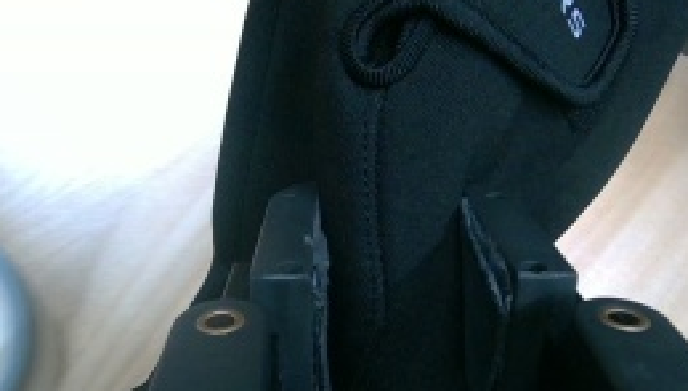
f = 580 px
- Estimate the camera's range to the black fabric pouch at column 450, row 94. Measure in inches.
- 3.7 inches
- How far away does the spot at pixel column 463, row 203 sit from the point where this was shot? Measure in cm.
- 9.7 centimeters
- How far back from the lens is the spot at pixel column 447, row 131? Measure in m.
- 0.095 meters
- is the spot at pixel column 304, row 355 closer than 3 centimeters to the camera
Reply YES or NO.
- NO
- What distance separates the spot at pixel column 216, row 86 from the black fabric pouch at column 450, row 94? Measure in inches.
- 8.2 inches
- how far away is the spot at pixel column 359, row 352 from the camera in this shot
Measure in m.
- 0.092 meters
